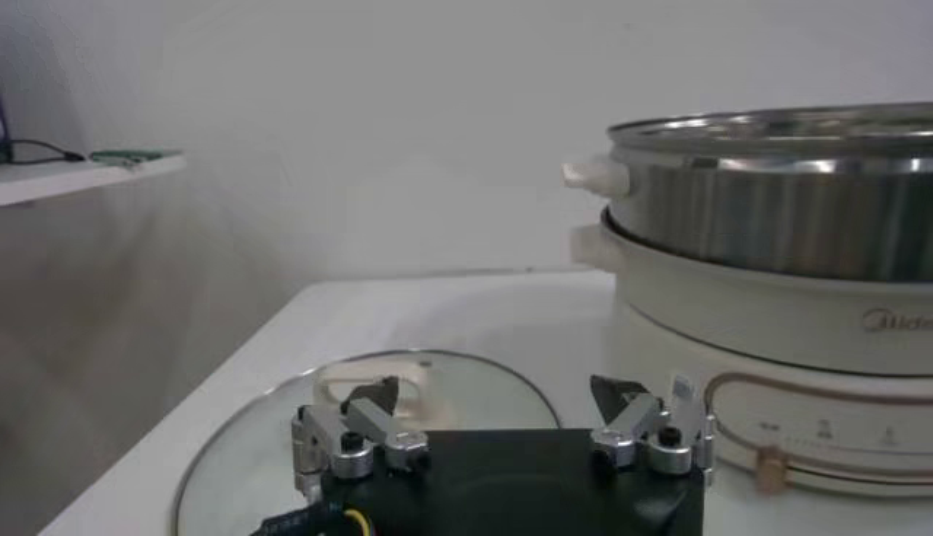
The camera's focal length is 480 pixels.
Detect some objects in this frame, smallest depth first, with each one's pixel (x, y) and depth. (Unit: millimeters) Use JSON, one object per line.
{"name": "stainless steel steamer pot", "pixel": [841, 192], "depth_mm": 234}
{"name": "white electric cooker", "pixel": [777, 262], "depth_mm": 259}
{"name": "glass pot lid", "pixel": [242, 475], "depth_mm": 354}
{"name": "white wall shelf", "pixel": [18, 184], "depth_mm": 410}

